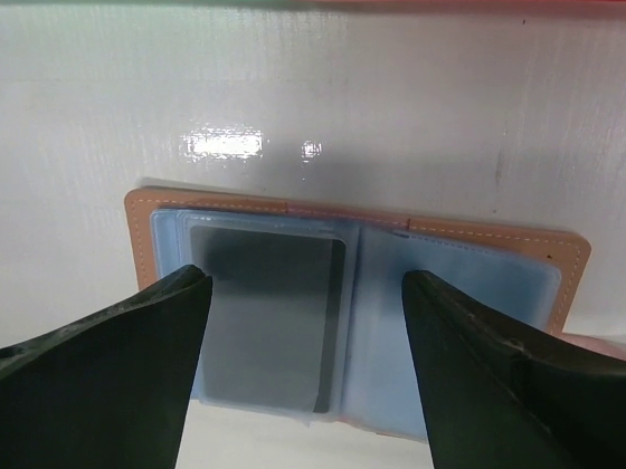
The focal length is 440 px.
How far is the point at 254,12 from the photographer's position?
0.129 m

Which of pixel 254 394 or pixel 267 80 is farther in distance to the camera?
pixel 254 394

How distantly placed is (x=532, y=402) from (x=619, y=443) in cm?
1.4

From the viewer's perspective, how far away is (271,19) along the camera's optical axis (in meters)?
0.129

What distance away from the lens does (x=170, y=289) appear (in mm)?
117

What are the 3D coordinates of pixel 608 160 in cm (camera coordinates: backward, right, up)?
(-13.2, 9.0, 2.3)

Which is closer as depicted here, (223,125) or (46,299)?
(223,125)

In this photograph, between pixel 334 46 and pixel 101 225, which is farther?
pixel 101 225

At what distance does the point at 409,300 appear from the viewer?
14.4 cm

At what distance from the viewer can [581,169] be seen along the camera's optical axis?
134 millimetres

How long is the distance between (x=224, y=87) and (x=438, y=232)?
0.086 meters

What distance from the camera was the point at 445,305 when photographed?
107 mm

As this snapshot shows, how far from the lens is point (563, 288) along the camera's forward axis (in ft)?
0.501

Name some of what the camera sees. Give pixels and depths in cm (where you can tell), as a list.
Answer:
- open card holder (466, 283)
- dark credit card (276, 316): 17.0 cm

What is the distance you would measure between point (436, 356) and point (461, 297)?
17mm

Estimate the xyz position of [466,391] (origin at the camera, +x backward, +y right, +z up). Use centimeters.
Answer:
(-9.2, 3.2, -3.3)

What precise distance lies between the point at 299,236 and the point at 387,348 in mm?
58

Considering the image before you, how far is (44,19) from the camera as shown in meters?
0.139
